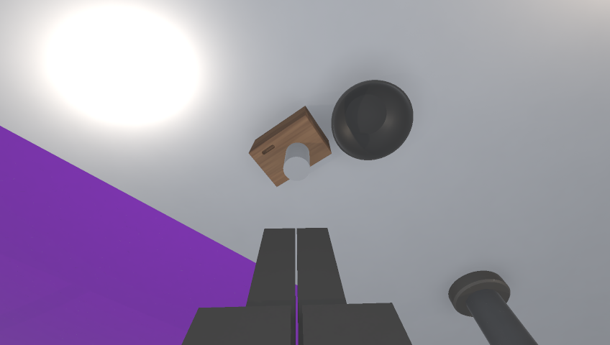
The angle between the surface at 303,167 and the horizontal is 0 degrees.
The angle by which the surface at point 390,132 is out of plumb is 41 degrees.
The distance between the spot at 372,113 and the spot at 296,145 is 102 mm.
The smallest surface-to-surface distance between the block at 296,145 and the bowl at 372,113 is 10 mm.
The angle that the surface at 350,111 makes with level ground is 1 degree.
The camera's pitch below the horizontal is 64 degrees.
